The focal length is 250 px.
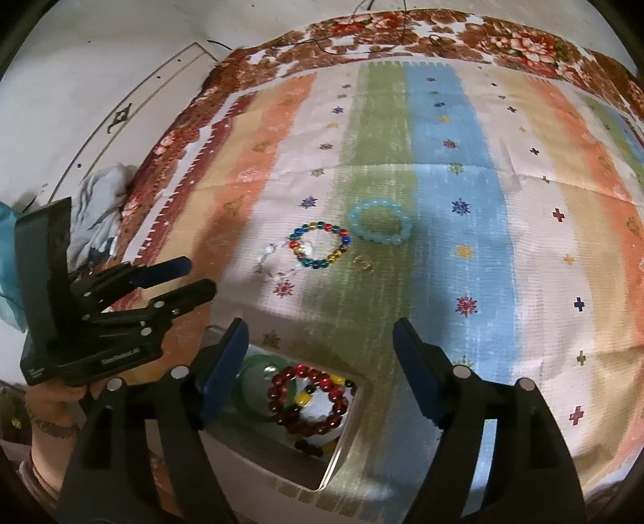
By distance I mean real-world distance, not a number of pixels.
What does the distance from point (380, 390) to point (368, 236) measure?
0.160m

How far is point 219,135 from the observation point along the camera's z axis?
1.682 feet

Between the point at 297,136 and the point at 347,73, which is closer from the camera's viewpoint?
the point at 297,136

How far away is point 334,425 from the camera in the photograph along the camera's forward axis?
0.602 feet

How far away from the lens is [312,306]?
0.252m

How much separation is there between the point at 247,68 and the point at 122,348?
97.5 cm

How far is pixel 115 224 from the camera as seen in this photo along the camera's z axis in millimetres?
471

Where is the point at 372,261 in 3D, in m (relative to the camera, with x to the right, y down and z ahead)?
(0.053, 0.001, 0.255)

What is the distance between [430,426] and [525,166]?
33.6 cm

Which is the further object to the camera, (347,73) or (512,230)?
(347,73)

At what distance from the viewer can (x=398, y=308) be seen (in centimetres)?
22.4

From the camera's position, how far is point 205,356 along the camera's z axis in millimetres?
83

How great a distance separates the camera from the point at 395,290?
23.4 cm

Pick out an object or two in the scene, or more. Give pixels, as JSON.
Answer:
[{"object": "dark red bead bracelet", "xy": [310, 398]}, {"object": "green bangle", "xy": [257, 387]}]

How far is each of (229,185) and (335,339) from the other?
31.7cm

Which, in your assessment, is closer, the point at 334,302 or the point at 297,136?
the point at 334,302

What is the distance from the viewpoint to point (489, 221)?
0.228m

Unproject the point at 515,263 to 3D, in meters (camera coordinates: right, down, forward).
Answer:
(0.200, 0.002, 0.199)
